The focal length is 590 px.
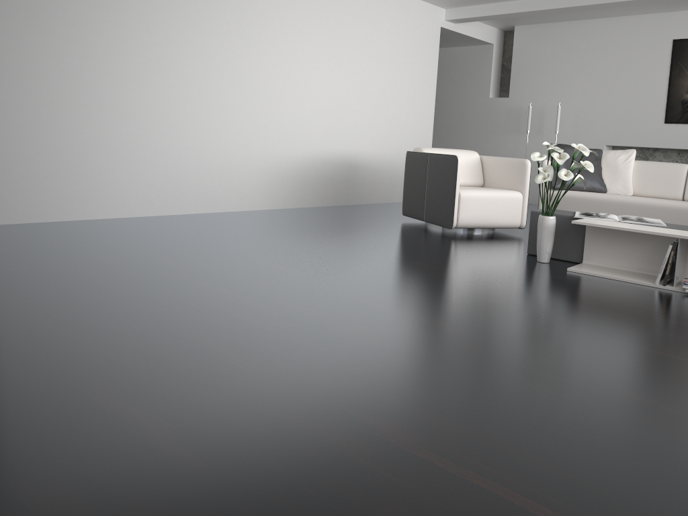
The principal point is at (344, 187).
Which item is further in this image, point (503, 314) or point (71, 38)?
point (71, 38)

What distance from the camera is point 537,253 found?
3923 mm

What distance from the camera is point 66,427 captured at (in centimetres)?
141

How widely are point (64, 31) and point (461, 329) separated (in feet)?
11.6

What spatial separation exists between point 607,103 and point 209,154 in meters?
5.21

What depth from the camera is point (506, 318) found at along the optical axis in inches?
101

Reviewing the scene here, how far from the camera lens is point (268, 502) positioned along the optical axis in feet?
3.85

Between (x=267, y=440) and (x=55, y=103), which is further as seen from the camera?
(x=55, y=103)

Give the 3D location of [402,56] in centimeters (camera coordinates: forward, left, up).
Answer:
(713, -71, 157)

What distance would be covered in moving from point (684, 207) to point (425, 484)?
14.7ft

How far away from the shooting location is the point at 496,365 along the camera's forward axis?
1.99 meters

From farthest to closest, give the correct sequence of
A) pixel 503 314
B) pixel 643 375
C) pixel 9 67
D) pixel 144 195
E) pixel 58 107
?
pixel 144 195 > pixel 58 107 > pixel 9 67 > pixel 503 314 > pixel 643 375

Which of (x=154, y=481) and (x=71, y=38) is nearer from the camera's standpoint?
(x=154, y=481)

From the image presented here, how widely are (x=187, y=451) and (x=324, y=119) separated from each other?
5.09 m

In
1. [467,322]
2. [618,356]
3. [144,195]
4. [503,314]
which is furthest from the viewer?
[144,195]

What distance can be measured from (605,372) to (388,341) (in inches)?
29.2

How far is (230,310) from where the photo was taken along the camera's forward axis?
7.98ft

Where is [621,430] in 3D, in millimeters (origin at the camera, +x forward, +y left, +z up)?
(1576, -738, -648)

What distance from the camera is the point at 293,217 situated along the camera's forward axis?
5365 millimetres

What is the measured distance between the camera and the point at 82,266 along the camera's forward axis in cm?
302

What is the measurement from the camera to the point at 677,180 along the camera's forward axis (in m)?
5.44

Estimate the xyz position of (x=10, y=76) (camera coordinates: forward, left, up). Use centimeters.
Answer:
(401, 226, 75)

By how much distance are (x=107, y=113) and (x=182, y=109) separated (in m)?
0.65
